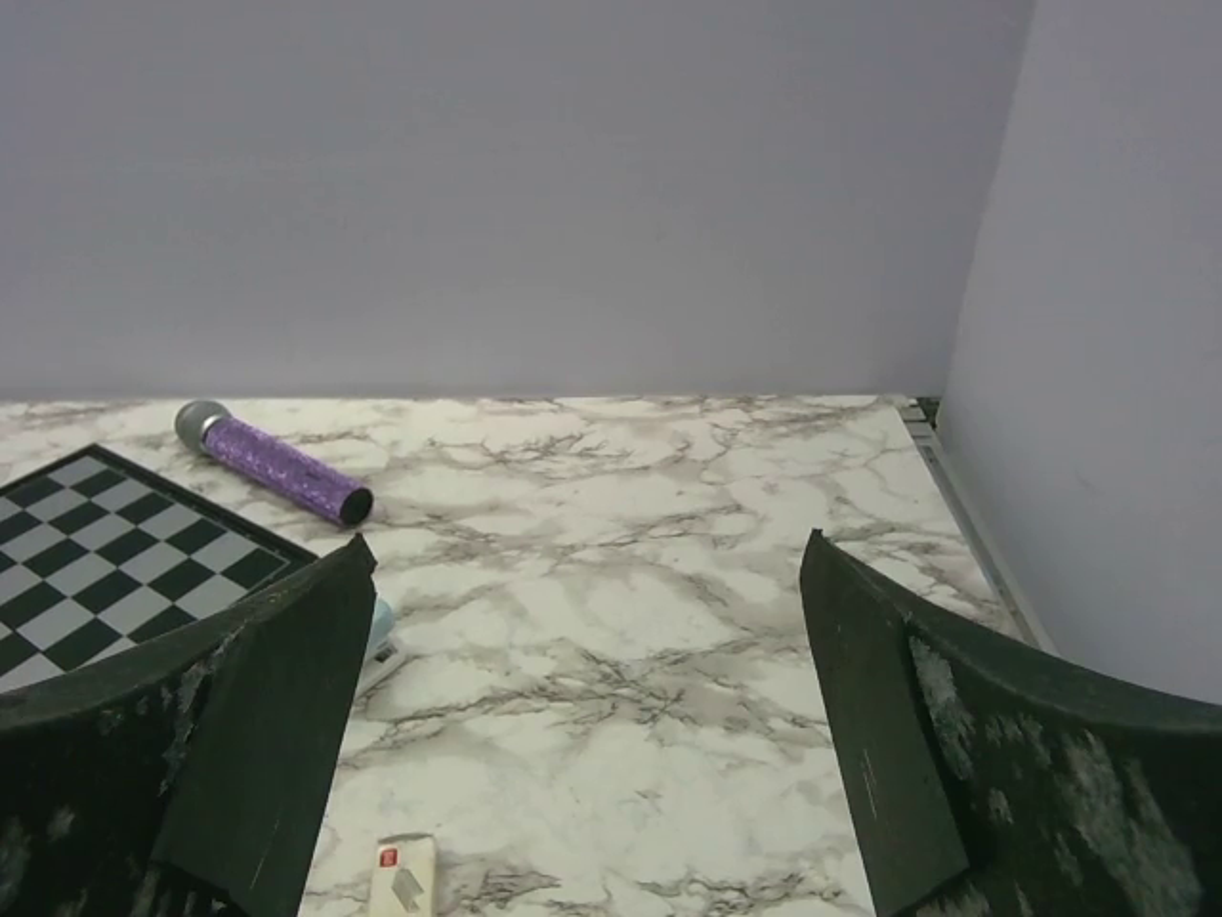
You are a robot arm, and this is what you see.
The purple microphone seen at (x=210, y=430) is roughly 3.9 cm across.
